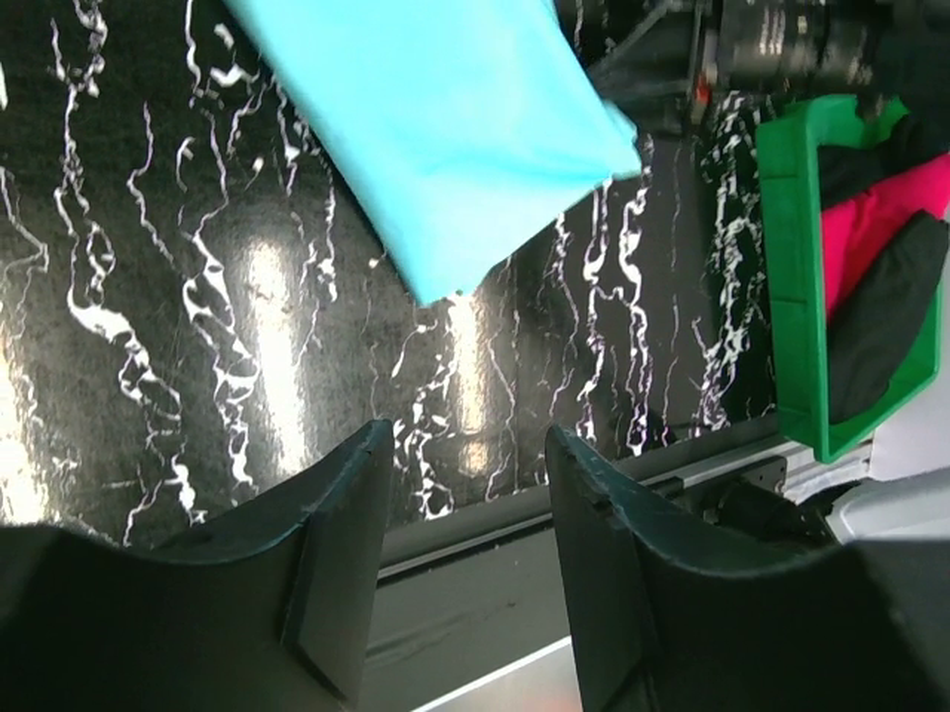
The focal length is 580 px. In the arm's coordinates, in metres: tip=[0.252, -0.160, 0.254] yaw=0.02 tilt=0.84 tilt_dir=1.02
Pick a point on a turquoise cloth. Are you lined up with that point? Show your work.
Turquoise cloth: at (456, 111)
Spot straight below the gripper: (267, 324)
Gap right in the picture ≈ 0.114 m
Gap up in the picture ≈ 0.132 m
Picture right, in the arm's axes = (cos(yaw), sin(yaw)) = (cos(0.02), sin(0.02)) = (1.000, 0.020)
Picture up, in the arm's axes = (-sin(yaw), cos(yaw)) = (-0.020, 1.000)
Move = gap right × picture right + gap up × picture up = 0.114 × (1.000, 0.020) + 0.132 × (-0.020, 1.000) = (0.111, 0.134) m
Goal = tip + move = (0.252, -0.160) + (0.111, 0.134) = (0.363, -0.026) m
Distance to move = √(0.111² + 0.134²) = 0.174 m
Lined up (within 0.02 m)? 0.174 ≥ 0.02, so no
